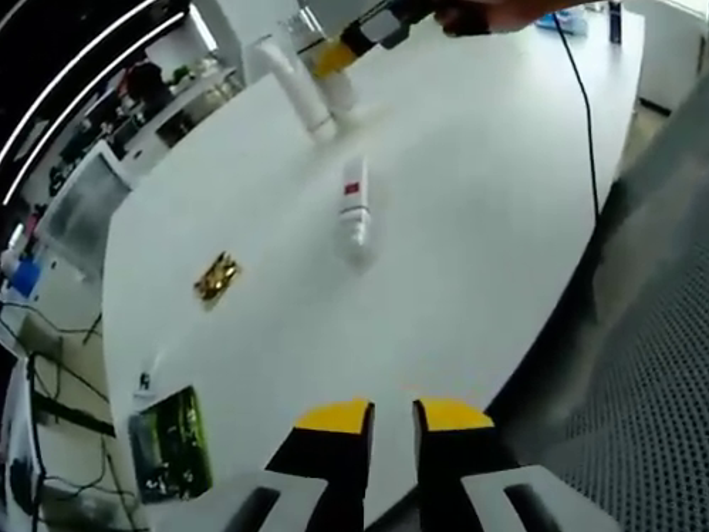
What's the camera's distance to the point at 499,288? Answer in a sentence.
I'd estimate 213 mm.
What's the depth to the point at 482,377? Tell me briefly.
Depth: 182 mm.
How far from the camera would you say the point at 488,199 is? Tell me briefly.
Looks like 263 mm.
